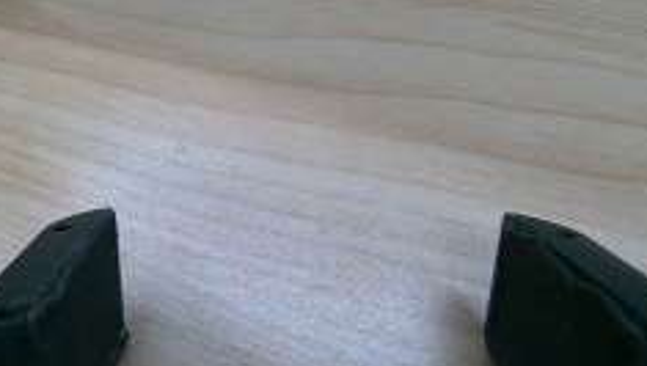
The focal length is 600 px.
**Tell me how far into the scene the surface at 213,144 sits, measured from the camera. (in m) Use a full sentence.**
The z-distance from the camera to the surface at 213,144 is 0.125 m.

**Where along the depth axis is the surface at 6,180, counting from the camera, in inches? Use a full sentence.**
Seen from the camera, the surface at 6,180 lies at a depth of 4.5 in.

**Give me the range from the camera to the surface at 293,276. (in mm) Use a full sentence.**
The surface at 293,276 has a depth from the camera of 111 mm.

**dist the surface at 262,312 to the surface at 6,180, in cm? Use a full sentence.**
The actual distance between the surface at 262,312 and the surface at 6,180 is close to 5.9 cm.

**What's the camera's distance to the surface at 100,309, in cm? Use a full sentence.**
In this image, the depth of the surface at 100,309 is roughly 7.8 cm.

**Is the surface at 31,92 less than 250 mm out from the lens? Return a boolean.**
true

